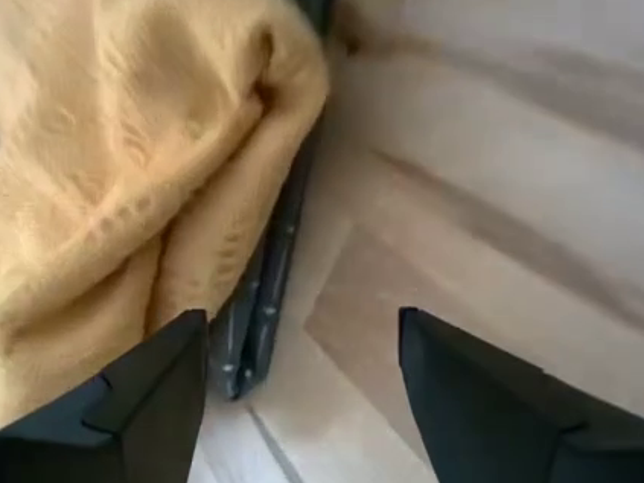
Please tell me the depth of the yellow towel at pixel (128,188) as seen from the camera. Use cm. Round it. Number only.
15
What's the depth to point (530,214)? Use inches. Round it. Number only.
5
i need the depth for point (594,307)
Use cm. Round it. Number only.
12
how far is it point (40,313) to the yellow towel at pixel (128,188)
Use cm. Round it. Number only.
6
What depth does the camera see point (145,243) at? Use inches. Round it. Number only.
6
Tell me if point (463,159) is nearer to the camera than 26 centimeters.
yes
